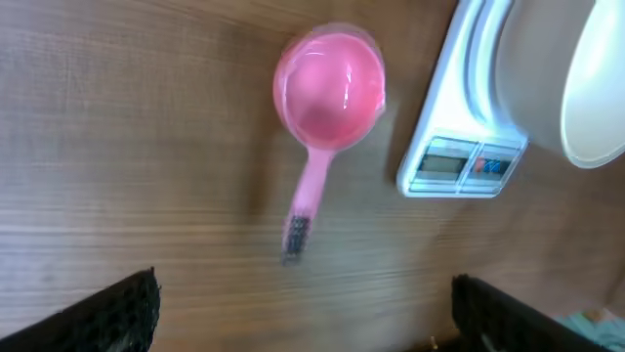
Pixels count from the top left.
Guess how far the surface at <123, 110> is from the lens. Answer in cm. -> 17.9 centimetres
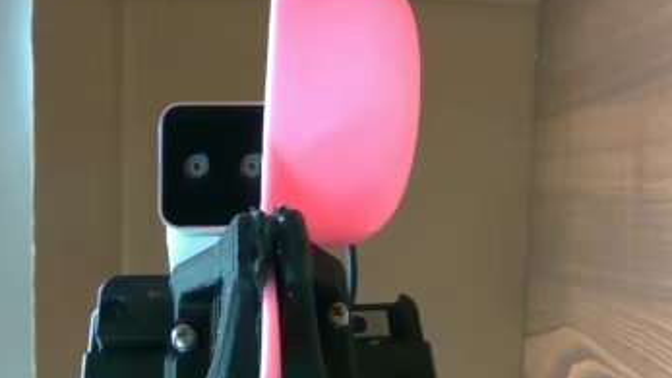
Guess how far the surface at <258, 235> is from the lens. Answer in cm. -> 10.8 centimetres
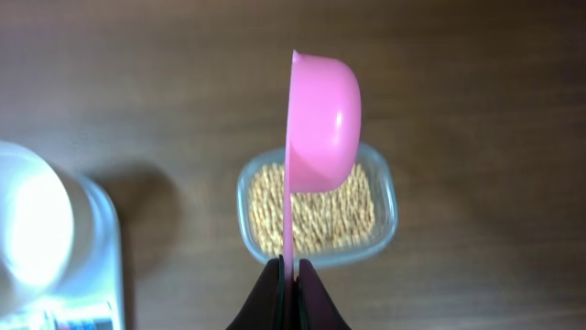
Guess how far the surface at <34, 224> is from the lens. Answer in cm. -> 32.8 centimetres
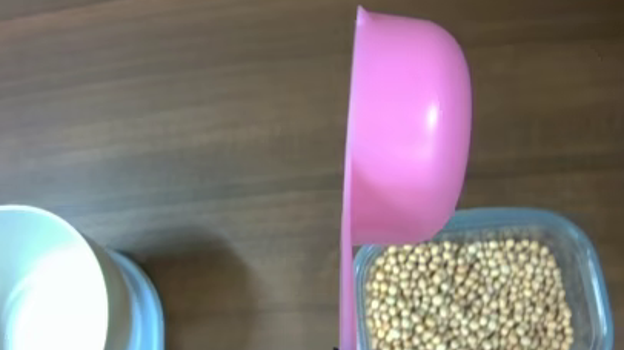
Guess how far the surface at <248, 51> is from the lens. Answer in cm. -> 48.4 centimetres
